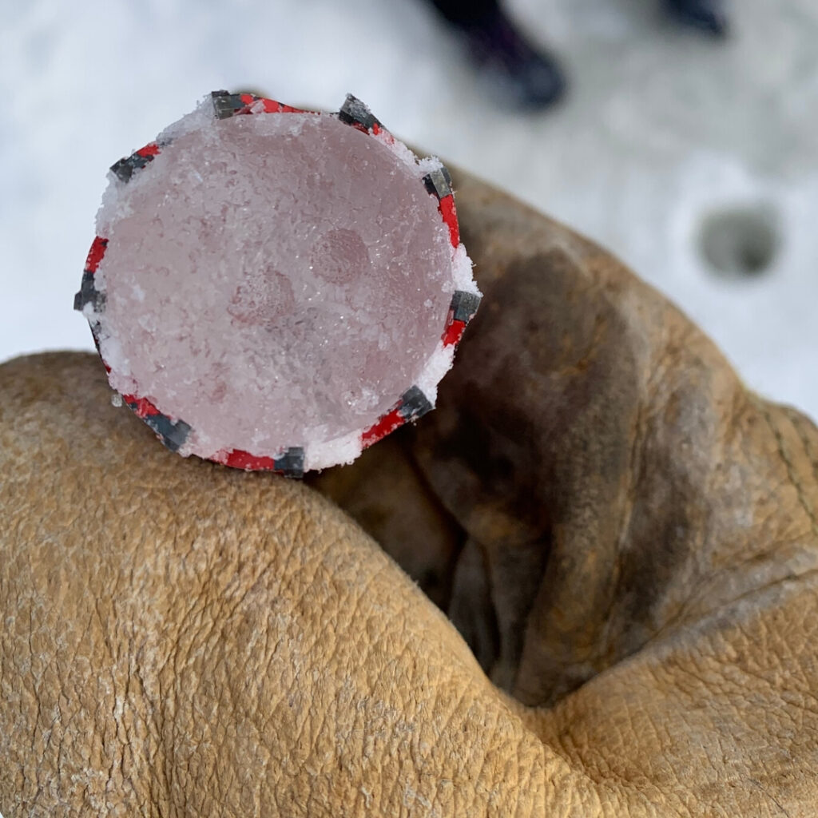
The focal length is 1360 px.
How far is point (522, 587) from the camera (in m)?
0.919
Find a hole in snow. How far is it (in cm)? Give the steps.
Location: (740, 240)
Opposite edges: (701, 252), (779, 228)
Span in the image = √((779 − 701)² + (252 − 228)²) = 82 px
Actual span ≈ 7.5 cm
Depth = focal length × actual span ÷ span in the image = 1360 × 7.5 ÷ 82 = 124.4 cm
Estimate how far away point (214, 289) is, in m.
0.733
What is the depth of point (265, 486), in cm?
75.6
